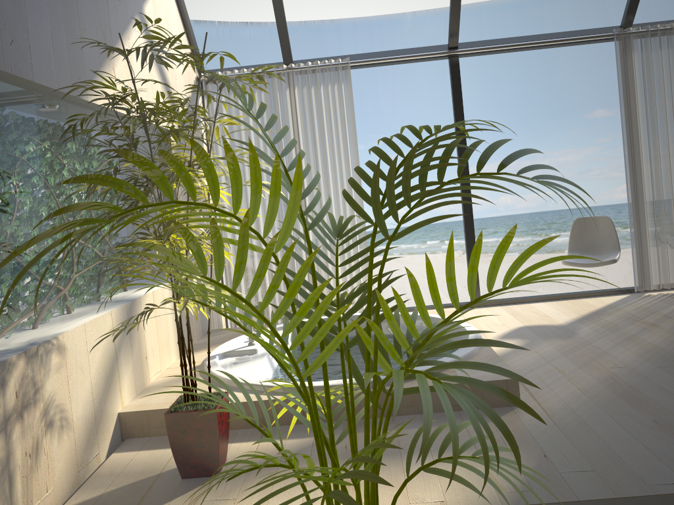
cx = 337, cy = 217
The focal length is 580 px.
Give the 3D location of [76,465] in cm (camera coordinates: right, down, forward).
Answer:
(-101, 96, 225)

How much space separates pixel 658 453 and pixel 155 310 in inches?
97.8

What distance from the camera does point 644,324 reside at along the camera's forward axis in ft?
12.3

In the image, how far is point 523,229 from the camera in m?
14.6

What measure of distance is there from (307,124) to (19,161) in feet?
8.94

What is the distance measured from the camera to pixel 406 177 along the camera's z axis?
1.15 metres

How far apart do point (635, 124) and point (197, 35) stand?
11.4 metres

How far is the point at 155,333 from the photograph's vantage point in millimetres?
3225

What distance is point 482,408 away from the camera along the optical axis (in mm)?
841

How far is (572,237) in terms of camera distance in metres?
4.47

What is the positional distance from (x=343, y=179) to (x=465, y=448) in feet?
11.9

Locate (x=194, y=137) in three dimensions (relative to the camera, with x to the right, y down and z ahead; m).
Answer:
(-0.49, -0.28, 2.02)

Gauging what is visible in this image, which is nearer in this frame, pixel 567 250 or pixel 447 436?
pixel 447 436

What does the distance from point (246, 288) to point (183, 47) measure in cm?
262

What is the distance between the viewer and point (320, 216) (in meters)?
1.21

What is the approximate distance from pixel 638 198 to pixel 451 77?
1760mm

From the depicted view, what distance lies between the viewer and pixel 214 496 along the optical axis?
2.05 meters

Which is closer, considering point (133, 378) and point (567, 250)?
point (133, 378)

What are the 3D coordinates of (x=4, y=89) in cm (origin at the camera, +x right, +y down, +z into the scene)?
(-120, -46, 211)

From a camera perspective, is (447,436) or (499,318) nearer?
(447,436)

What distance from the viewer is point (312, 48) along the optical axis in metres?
14.7

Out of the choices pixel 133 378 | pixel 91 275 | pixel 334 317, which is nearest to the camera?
pixel 334 317

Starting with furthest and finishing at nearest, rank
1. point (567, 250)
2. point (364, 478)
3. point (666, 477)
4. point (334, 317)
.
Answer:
1. point (567, 250)
2. point (666, 477)
3. point (334, 317)
4. point (364, 478)
